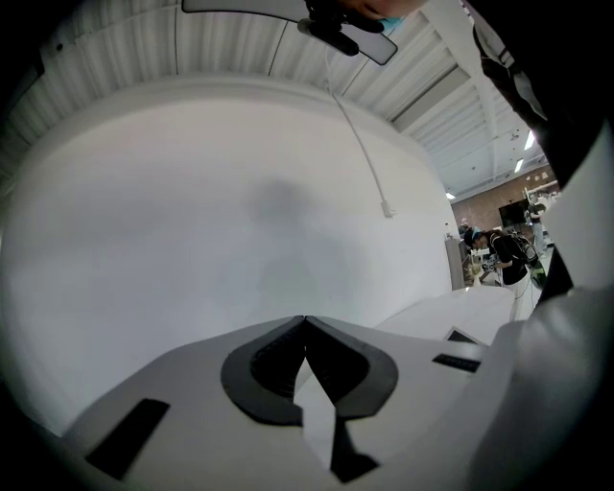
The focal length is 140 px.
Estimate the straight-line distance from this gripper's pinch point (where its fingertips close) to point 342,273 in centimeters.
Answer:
50.1

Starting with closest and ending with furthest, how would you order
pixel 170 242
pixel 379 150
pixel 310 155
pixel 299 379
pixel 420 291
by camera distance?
pixel 170 242 → pixel 299 379 → pixel 310 155 → pixel 420 291 → pixel 379 150

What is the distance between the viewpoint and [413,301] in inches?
29.77

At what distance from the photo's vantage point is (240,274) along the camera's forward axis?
1.429 ft

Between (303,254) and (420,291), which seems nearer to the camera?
(303,254)

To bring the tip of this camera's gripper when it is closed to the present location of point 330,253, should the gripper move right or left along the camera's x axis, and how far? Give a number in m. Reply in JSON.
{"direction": "right", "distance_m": 0.091}

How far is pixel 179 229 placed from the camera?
38.4cm

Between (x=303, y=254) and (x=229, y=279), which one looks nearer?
(x=229, y=279)

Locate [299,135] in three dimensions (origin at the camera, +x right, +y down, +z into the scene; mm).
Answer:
(-32, -574, 657)

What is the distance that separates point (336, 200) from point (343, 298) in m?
0.434

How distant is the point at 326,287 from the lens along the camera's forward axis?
0.543 meters

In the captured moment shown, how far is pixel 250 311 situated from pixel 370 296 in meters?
0.519

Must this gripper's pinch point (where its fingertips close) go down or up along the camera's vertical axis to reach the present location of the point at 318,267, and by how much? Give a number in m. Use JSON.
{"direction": "down", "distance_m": 0.033}

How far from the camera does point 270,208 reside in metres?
0.519

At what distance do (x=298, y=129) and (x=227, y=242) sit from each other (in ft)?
2.262

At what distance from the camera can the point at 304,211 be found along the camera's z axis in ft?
1.873

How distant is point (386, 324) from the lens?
62.2 centimetres

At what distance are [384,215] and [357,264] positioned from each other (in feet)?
1.236

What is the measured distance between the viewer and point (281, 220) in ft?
1.727

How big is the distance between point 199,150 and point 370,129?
129.4 cm

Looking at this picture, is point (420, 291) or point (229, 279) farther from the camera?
point (420, 291)

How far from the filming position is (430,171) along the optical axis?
1.491 meters

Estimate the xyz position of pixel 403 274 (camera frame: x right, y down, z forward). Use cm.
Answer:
(57.4, 17.9, 75.2)

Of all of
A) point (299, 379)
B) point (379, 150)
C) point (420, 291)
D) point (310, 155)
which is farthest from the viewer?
point (379, 150)

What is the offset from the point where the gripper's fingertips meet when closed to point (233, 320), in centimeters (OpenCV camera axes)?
(-23.6, 18.8, 28.9)

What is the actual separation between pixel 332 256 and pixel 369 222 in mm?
308

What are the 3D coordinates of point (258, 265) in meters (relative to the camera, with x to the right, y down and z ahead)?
(-0.157, 0.069, 0.464)
